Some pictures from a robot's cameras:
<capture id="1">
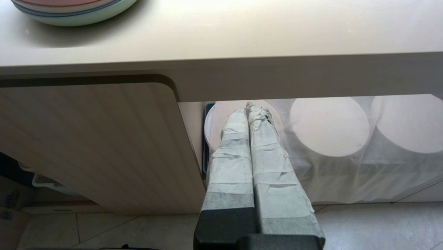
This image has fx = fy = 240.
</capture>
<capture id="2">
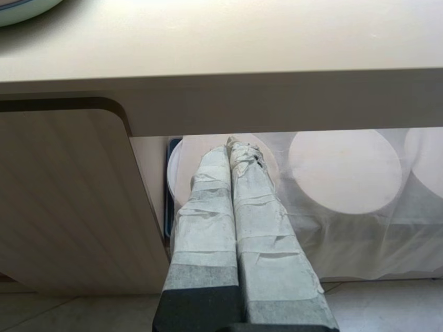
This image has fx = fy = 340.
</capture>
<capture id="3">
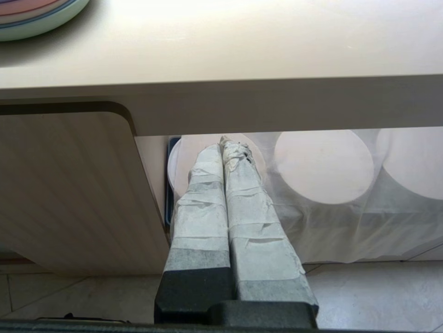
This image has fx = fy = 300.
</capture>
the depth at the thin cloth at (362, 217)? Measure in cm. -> 73
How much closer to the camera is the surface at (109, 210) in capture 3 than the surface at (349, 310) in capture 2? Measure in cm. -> 51
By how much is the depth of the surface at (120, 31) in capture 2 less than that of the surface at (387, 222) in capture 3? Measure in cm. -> 43
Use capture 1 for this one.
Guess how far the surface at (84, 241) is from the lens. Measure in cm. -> 104
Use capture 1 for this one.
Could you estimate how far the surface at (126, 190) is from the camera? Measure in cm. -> 76
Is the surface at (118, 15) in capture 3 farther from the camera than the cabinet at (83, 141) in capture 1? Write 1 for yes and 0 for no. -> 0
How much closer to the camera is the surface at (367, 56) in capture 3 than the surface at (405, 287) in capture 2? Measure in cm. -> 76
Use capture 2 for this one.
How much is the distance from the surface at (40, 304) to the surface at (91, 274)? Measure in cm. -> 37
